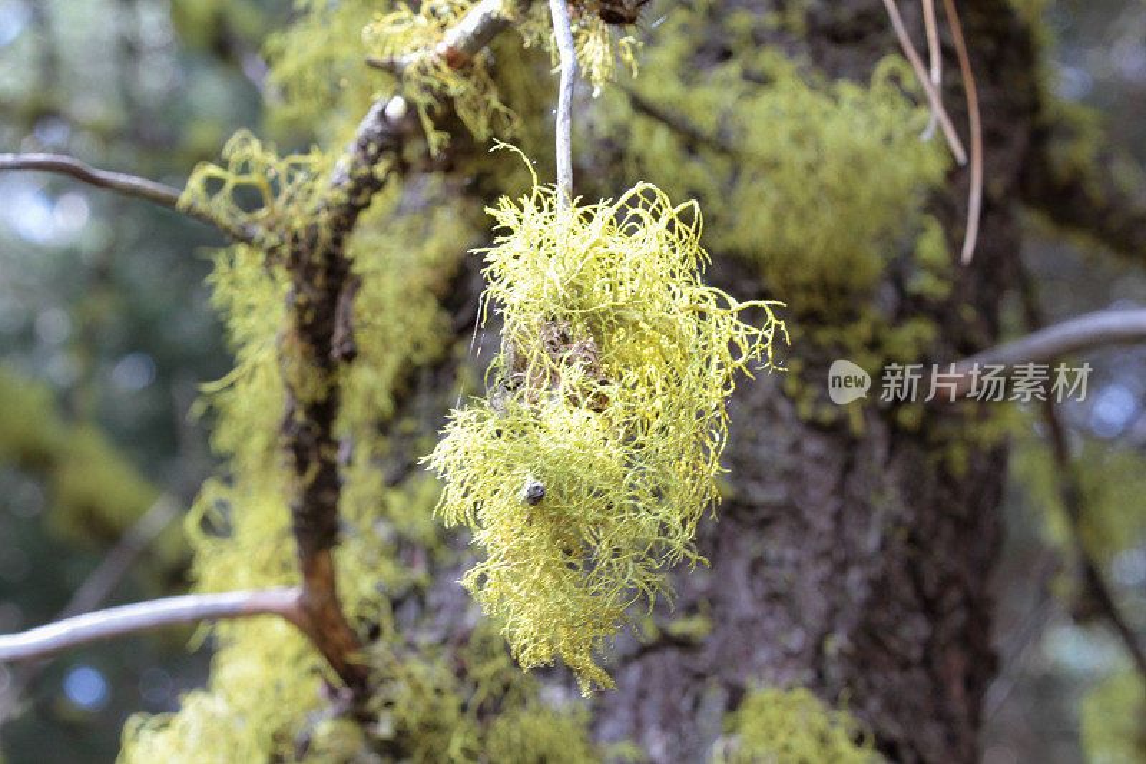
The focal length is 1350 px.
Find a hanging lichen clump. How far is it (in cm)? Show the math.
Position in the image: (592, 416)
Endpoints: (545, 661), (643, 184)
Apparent span = √((643 − 545)² + (661 − 184)²) = 487 px
True span ≈ 9.0 cm
Distance = focal length × true span / apparent span = 1350 × 9.0 / 487 = 24.9 cm
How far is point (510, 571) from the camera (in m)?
0.25
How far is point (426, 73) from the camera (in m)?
0.31
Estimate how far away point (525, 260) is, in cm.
24.9
